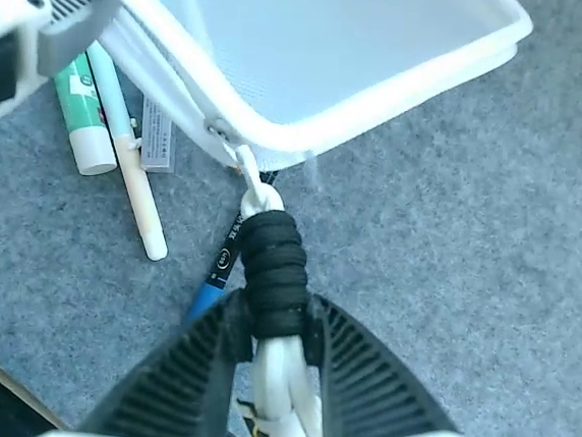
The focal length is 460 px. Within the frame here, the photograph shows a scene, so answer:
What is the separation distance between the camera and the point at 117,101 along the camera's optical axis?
256 millimetres

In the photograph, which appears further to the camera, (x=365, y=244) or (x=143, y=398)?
(x=365, y=244)

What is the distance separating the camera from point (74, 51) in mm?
160

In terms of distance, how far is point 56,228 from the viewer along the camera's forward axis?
25.8 cm

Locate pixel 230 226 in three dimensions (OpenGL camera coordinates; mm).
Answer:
(-35, -5, -264)

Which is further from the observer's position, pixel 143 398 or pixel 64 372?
pixel 64 372

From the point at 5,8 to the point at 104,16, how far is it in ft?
0.126

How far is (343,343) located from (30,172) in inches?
8.89

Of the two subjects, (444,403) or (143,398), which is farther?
(444,403)

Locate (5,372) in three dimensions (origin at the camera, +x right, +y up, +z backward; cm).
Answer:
(-15.3, -8.2, -24.9)

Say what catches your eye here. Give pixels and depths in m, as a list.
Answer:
- long cream pen (132, 170): 0.252 m
- blue pen (213, 278): 0.252 m
- green-and-white tube (74, 114): 0.245 m

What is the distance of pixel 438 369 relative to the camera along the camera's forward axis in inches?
10.48

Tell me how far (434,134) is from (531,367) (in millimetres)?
150

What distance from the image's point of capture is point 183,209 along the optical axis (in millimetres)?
263

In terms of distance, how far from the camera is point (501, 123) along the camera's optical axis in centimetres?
28.1

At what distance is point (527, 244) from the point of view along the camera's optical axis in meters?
0.276

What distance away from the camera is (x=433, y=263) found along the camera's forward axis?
27.1 cm

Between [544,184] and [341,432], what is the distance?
0.254 meters
